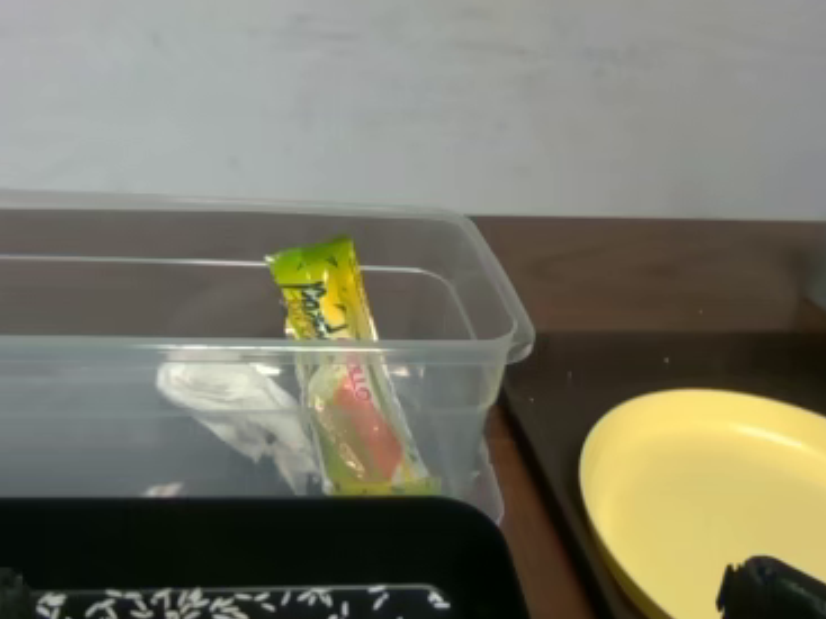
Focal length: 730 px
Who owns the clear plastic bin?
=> The photo doesn't show that.
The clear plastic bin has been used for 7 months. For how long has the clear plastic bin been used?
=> 7 months
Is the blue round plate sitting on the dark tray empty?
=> The plate is yellow, not blue; the part in view looks empty.
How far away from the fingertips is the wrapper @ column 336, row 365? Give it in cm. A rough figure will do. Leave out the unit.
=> 17
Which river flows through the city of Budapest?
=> The Danube flows through Budapest.
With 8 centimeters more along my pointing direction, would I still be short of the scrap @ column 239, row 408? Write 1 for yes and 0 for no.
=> 1
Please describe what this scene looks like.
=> A clear plastic bin holding a yellow-green packet and a crumpled white item stands on a brown surface in front of a pale wall. A round yellow plate rests on a dark tray to the right. In the foreground is a black container with small white pieces visible in it.
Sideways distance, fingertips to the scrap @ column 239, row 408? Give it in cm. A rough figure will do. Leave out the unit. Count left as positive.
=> 5
